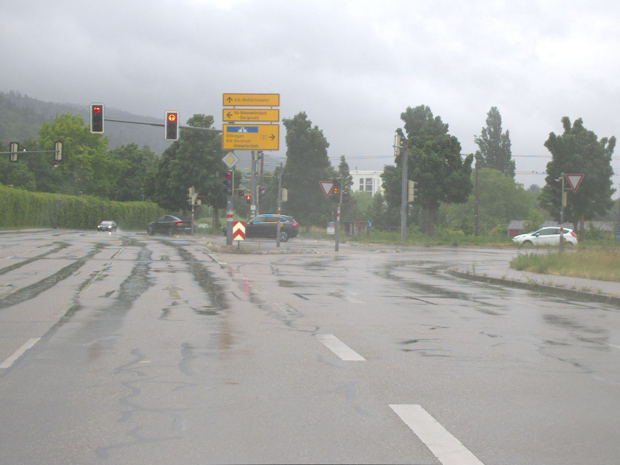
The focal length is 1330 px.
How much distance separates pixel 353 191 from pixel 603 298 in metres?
33.8

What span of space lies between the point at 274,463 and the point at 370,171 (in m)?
52.2

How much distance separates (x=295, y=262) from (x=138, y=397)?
49613mm

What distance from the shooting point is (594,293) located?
2749 cm

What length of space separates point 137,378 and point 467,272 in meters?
28.4

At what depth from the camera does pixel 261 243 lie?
174 ft

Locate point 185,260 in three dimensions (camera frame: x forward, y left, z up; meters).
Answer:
(60.06, 5.62, -1.25)

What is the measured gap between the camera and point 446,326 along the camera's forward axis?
1854 cm

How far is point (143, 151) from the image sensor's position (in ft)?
196

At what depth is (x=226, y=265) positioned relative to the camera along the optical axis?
60.3 meters

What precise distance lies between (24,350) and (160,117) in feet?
151

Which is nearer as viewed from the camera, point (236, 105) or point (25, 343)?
point (25, 343)

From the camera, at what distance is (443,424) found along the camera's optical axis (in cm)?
978

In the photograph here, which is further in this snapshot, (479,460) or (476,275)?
(476,275)

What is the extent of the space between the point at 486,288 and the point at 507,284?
296 centimetres

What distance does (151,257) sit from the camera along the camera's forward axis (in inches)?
2358

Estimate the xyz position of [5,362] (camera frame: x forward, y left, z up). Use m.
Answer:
(13.42, 3.08, -1.30)

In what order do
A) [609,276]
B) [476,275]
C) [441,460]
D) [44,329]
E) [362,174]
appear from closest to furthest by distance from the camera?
[441,460] < [44,329] < [609,276] < [476,275] < [362,174]

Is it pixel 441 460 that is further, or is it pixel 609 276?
pixel 609 276

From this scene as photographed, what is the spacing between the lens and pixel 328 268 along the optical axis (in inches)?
2374

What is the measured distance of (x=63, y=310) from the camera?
20.1m

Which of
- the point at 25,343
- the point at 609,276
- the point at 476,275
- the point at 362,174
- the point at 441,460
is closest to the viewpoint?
the point at 441,460

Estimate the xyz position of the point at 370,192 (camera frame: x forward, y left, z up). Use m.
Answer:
(60.10, -2.74, 1.83)
